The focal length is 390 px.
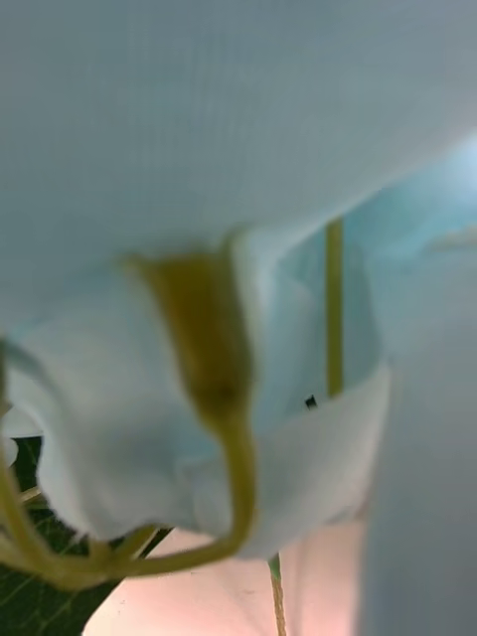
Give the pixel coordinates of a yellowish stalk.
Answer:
[213,378]

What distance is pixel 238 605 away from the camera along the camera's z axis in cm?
15.2
